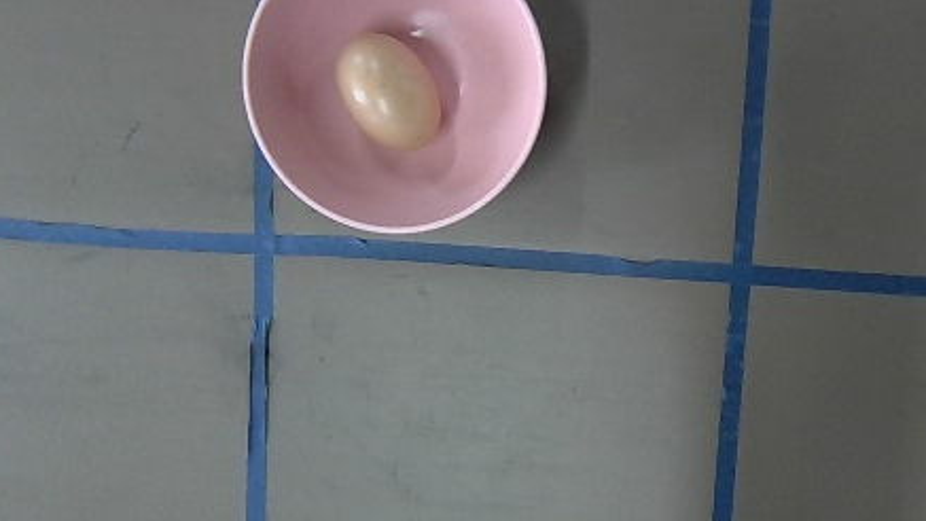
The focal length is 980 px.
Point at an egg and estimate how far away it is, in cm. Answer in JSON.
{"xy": [386, 87], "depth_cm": 46.7}
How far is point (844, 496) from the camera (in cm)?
49.1
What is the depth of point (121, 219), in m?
0.502
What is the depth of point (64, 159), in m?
0.501
